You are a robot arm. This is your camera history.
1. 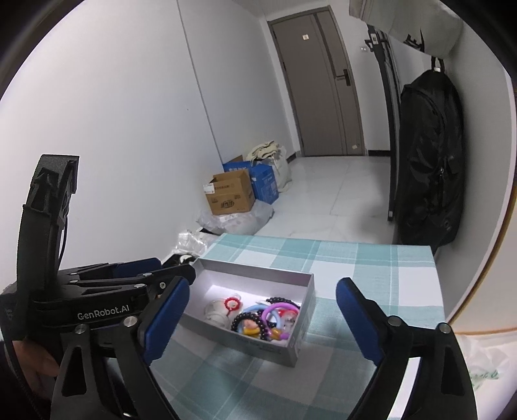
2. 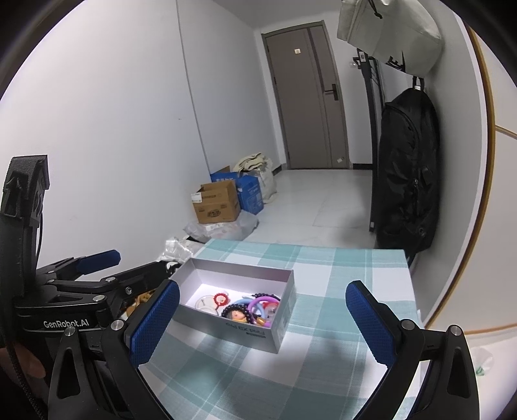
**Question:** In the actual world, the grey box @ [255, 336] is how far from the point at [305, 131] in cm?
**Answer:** 253.5

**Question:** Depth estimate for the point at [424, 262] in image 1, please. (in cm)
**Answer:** 23.6

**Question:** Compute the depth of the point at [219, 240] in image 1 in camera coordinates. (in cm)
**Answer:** 44.2

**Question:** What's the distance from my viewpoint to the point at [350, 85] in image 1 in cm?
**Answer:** 171.2

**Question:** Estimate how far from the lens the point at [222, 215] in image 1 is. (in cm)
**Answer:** 123.4

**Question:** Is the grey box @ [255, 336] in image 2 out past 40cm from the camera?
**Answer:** no

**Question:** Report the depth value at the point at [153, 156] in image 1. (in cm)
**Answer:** 92.8

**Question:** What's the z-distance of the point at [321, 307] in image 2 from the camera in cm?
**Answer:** 26.0

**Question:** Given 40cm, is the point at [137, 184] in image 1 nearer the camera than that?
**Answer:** no

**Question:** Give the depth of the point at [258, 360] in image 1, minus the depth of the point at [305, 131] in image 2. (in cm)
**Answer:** -210.8

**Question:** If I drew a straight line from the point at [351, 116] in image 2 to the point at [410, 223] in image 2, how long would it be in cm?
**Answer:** 211.9

